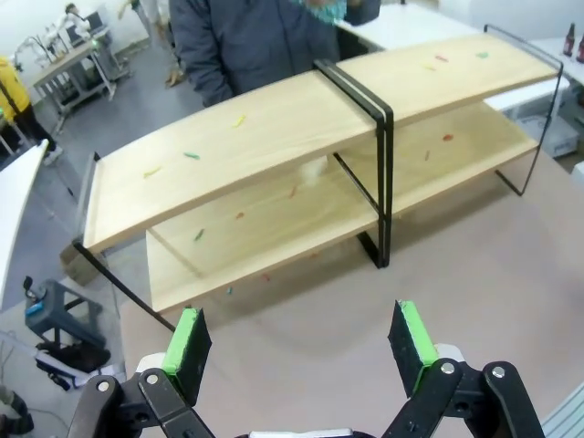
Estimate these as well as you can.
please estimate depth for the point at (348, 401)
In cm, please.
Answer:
approx. 50.1 cm
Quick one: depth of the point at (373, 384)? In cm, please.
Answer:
approx. 50.9 cm
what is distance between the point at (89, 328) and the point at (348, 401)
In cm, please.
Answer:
approx. 158.3 cm
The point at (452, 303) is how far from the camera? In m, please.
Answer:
approx. 0.563 m
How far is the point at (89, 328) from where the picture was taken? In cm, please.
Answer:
approx. 150.5 cm
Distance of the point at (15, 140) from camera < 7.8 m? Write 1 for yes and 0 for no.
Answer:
1
